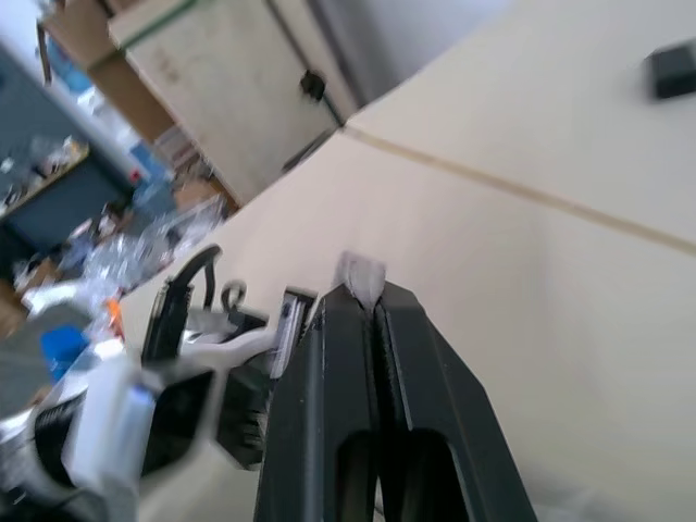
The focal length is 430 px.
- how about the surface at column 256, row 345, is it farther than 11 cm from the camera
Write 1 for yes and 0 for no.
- 1
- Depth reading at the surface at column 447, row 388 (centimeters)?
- around 6.3 cm
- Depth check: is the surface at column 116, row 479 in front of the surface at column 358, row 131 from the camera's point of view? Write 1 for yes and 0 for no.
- 1
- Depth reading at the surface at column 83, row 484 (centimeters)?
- around 14.7 cm
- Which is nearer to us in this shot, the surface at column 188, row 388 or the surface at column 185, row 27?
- the surface at column 188, row 388
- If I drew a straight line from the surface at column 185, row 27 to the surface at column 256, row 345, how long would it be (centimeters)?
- around 88.6 cm
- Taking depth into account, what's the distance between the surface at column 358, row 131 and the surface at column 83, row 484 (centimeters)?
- around 57.6 cm
